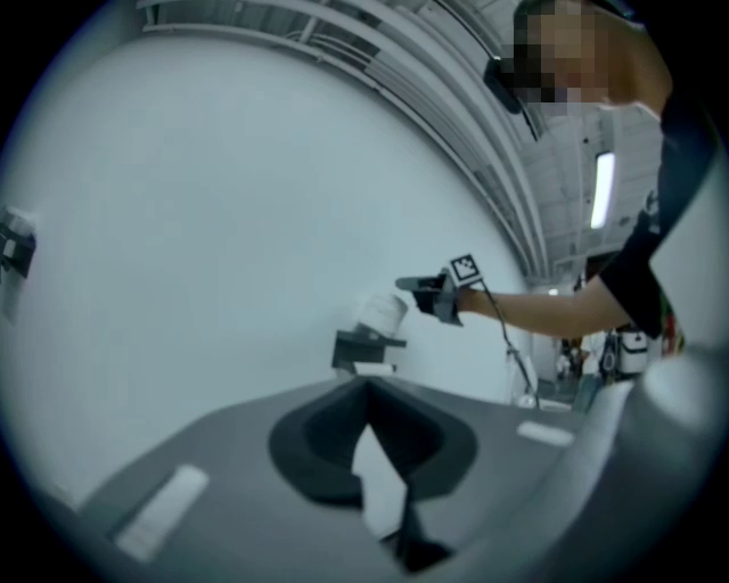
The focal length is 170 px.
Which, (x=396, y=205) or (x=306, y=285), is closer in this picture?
(x=306, y=285)

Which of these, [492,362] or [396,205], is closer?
[396,205]

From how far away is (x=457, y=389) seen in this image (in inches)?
29.19

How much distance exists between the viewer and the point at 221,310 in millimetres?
292

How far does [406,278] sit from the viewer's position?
1.292 feet

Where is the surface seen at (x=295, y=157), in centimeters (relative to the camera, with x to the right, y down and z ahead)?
(-21.6, -41.2, 42.9)

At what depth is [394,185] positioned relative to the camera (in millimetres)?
673

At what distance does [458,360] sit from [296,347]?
771mm

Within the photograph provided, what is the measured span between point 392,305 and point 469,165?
63.53 inches

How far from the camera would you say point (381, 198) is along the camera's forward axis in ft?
1.99

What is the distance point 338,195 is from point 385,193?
226 mm

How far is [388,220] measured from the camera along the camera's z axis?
2.008 ft

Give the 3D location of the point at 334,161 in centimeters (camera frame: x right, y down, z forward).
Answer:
(-10.9, -45.5, 51.1)

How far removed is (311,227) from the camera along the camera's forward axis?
1.425ft

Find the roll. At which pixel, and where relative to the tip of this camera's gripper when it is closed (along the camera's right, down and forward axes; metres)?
[382, 310], offset (0.032, -0.007, 0.304)

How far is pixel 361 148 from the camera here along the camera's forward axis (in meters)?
0.60

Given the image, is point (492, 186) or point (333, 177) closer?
point (333, 177)

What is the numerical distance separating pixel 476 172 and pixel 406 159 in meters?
0.98
